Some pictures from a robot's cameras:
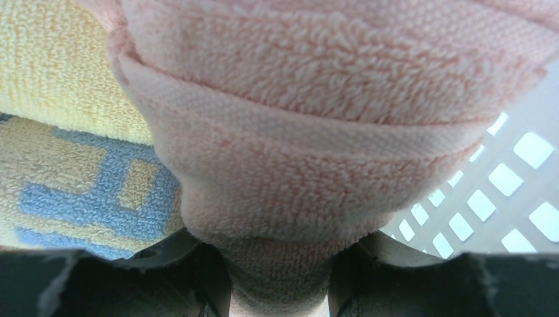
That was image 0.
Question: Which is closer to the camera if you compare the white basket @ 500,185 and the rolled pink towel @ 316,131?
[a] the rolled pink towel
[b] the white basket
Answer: [a] the rolled pink towel

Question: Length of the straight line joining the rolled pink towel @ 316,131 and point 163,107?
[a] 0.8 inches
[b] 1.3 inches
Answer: [b] 1.3 inches

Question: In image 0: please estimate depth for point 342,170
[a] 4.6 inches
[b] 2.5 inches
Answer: [b] 2.5 inches

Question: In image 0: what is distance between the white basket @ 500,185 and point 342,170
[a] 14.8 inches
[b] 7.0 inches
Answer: [b] 7.0 inches

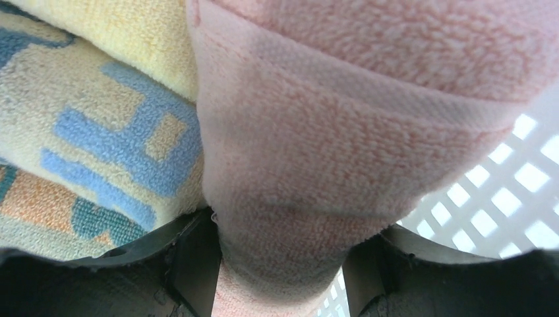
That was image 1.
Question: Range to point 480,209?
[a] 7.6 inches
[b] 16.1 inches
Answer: [a] 7.6 inches

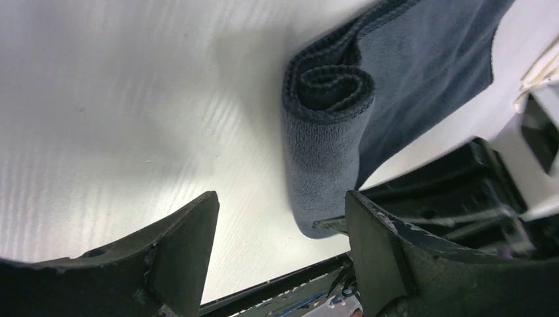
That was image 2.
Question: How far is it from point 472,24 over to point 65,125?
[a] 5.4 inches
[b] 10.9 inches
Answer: [b] 10.9 inches

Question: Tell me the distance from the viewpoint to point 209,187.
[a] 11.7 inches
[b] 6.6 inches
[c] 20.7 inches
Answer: [b] 6.6 inches

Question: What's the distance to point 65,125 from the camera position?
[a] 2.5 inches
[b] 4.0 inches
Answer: [b] 4.0 inches

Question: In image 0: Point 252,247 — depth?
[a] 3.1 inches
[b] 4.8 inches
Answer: [a] 3.1 inches

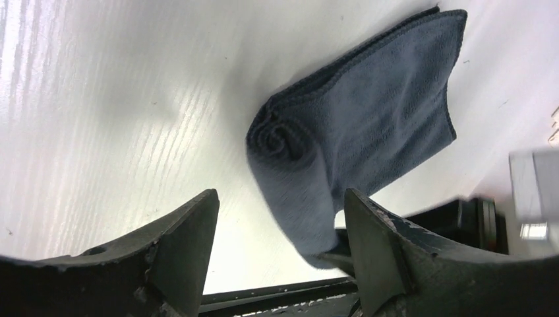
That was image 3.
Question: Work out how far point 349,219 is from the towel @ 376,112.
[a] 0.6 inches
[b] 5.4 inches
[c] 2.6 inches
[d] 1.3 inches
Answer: [b] 5.4 inches

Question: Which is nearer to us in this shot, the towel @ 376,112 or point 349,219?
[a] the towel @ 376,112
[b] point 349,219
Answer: [b] point 349,219

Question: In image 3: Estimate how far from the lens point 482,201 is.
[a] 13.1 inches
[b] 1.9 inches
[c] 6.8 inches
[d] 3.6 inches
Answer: [c] 6.8 inches

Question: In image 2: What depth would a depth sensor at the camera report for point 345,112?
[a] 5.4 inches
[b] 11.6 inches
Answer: [a] 5.4 inches

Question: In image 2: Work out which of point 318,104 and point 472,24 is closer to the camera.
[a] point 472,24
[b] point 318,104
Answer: [b] point 318,104

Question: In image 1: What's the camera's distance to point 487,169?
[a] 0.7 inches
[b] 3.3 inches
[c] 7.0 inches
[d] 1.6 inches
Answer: [c] 7.0 inches

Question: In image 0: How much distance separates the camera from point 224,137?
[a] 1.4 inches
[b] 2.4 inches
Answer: [b] 2.4 inches

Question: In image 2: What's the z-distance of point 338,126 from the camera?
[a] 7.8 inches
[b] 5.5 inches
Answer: [b] 5.5 inches

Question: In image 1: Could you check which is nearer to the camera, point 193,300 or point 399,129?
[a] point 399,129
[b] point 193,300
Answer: [a] point 399,129

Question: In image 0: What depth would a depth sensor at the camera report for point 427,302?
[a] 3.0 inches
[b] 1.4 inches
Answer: [b] 1.4 inches

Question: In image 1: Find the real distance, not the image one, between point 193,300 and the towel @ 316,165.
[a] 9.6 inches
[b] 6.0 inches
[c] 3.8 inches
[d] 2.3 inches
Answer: [d] 2.3 inches

